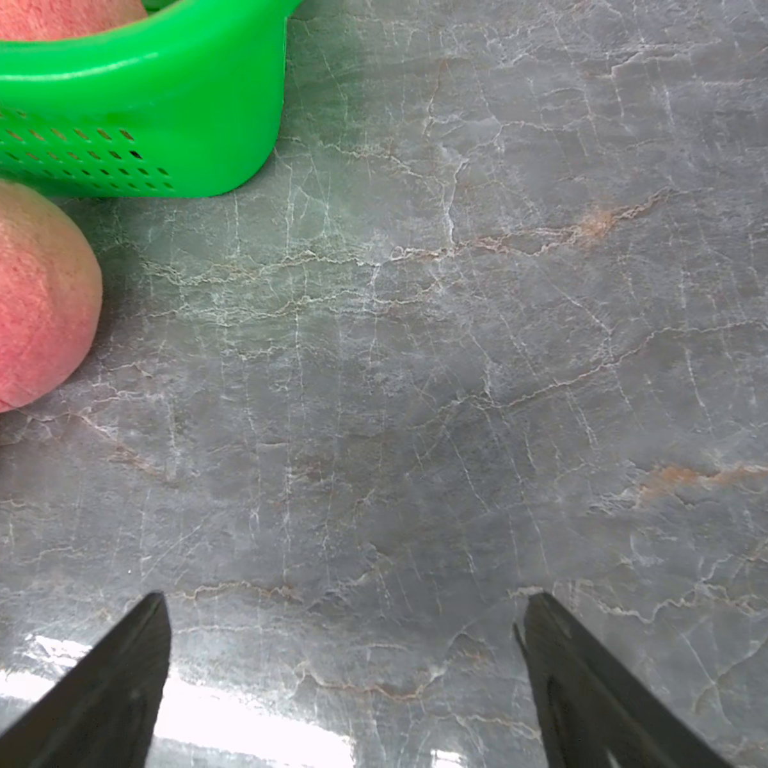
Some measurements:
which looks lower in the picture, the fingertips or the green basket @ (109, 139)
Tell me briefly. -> The fingertips are lower in the picture.
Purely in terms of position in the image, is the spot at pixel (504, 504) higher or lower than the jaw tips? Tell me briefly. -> In the image, the spot at pixel (504, 504) appears higher than the jaw tips.
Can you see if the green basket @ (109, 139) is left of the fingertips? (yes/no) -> yes
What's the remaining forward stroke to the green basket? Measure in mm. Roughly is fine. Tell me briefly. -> Around 95mm to go.
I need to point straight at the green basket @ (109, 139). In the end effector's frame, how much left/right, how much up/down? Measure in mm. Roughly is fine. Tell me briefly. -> Go 77mm left and 89mm up.
